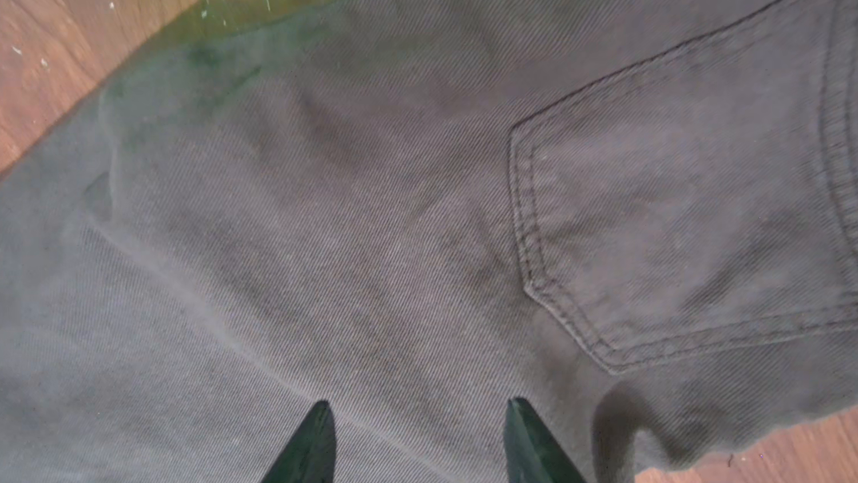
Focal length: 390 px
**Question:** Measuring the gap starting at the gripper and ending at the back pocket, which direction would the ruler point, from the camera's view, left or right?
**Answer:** Right.

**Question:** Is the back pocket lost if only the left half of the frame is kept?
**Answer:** Yes.

